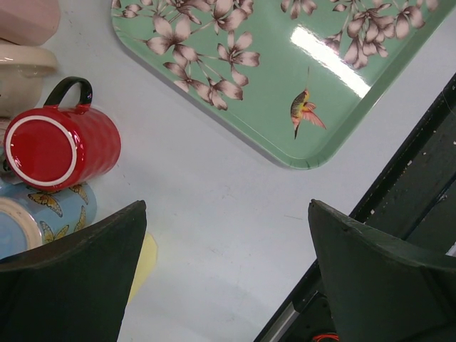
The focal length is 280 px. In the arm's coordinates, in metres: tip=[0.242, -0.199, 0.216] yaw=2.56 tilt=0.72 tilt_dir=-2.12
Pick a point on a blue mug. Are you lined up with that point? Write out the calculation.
Blue mug: pixel (37, 217)
Going straight down, the gripper lands at: (233, 160)
Error right in the image ~ -0.184 m
Error up in the image ~ -0.042 m
Image right, in the arm's axes = (cos(yaw), sin(yaw)) = (cos(2.56), sin(2.56)) = (-0.836, 0.549)
Image up, in the arm's axes = (-sin(yaw), cos(yaw)) = (-0.549, -0.836)
Move = error right * image right + error up * image up = -0.184 * (-0.836, 0.549) + (-0.042) * (-0.549, -0.836) = (0.177, -0.066) m
New position = tip + move = (0.242, -0.199) + (0.177, -0.066) = (0.419, -0.265) m
Length of the move = sqrt(0.177**2 + (-0.066)**2) = 0.189 m
Lined up (within 0.02 m)? 0.189 >= 0.02, so no
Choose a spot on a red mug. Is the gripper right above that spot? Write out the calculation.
Red mug: pixel (58, 147)
Going straight down, the gripper lands at: (233, 160)
Error right in the image ~ -0.168 m
Error up in the image ~ 0.022 m
Image right, in the arm's axes = (cos(yaw), sin(yaw)) = (cos(2.56), sin(2.56)) = (-0.836, 0.549)
Image up, in the arm's axes = (-sin(yaw), cos(yaw)) = (-0.549, -0.836)
Move = error right * image right + error up * image up = -0.168 * (-0.836, 0.549) + 0.022 * (-0.549, -0.836) = (0.128, -0.111) m
New position = tip + move = (0.242, -0.199) + (0.128, -0.111) = (0.370, -0.310) m
Length of the move = sqrt(0.128**2 + (-0.111)**2) = 0.169 m
Lined up (within 0.02 m)? 0.169 >= 0.02, so no
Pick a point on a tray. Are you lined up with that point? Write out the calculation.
Tray: pixel (292, 71)
Going straight down, the gripper lands at: (233, 160)
Error right in the image ~ 0.070 m
Error up in the image ~ 0.105 m
Image right, in the arm's axes = (cos(yaw), sin(yaw)) = (cos(2.56), sin(2.56)) = (-0.836, 0.549)
Image up, in the arm's axes = (-sin(yaw), cos(yaw)) = (-0.549, -0.836)
Move = error right * image right + error up * image up = 0.070 * (-0.836, 0.549) + 0.105 * (-0.549, -0.836) = (-0.116, -0.049) m
New position = tip + move = (0.242, -0.199) + (-0.116, -0.049) = (0.126, -0.248) m
Length of the move = sqrt((-0.116)**2 + (-0.049)**2) = 0.126 m
Lined up (within 0.02 m)? 0.126 >= 0.02, so no
